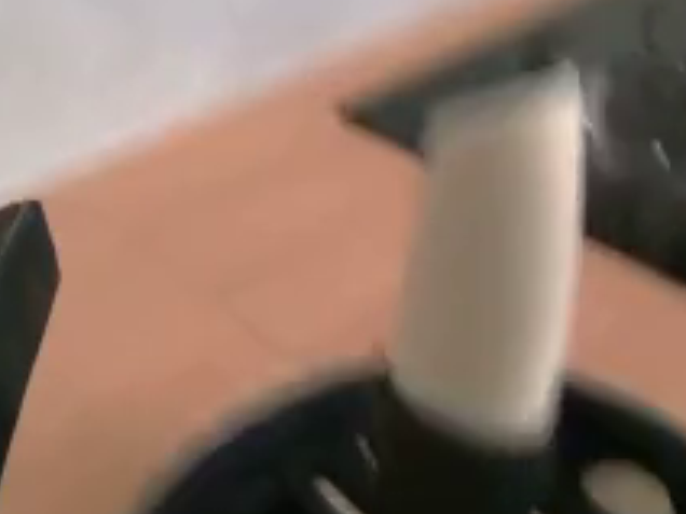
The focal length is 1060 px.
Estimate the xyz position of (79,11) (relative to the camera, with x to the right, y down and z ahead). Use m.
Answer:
(-0.145, -0.135, 0.586)

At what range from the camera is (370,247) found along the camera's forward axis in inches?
22.89

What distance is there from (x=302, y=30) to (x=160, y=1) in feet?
0.43

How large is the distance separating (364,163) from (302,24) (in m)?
0.13

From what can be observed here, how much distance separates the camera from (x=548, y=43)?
2.590ft

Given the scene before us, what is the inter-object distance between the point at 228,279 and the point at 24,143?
5.76 inches

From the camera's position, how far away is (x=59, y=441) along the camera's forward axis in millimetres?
458

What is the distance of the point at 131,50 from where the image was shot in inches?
24.60

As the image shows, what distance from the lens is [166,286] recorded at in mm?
553

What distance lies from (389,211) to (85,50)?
0.20 metres

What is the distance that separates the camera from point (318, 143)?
0.68m

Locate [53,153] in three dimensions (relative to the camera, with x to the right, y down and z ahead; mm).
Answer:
(-168, -60, 618)

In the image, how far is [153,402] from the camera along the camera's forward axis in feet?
1.57

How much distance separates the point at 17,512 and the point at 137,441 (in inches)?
2.29

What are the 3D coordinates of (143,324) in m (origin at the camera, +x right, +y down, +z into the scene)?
(-0.099, 0.033, 0.525)

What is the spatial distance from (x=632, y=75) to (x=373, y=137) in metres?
0.20

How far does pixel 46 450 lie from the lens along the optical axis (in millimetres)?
453

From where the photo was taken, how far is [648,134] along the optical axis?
0.67 m
